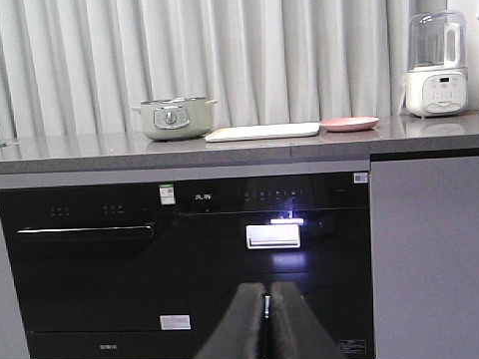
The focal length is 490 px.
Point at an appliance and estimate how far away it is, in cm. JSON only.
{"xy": [438, 72], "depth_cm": 174.1}
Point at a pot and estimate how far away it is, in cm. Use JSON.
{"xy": [174, 119], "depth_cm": 168.1}
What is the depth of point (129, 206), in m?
1.56
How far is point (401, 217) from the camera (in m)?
1.46
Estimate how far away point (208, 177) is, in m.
1.50
